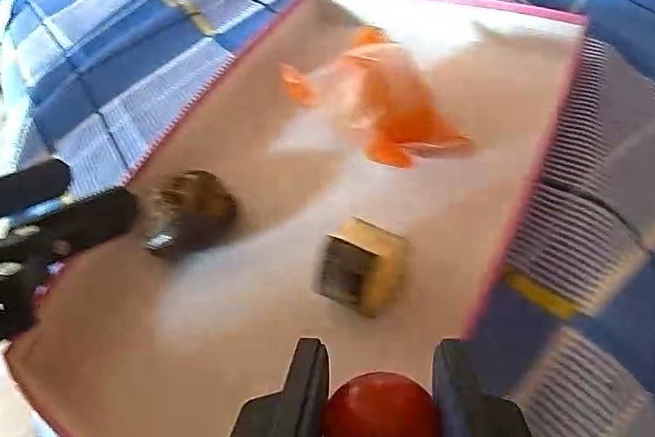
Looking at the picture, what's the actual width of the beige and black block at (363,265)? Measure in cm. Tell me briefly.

3.2 cm or so.

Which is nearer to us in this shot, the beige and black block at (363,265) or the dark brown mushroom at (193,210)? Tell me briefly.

The beige and black block, by the look of it.

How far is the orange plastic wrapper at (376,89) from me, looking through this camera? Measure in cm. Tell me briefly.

Its depth is about 22.5 cm.

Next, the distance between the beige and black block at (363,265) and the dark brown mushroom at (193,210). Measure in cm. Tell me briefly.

About 9.4 cm, straight-line.

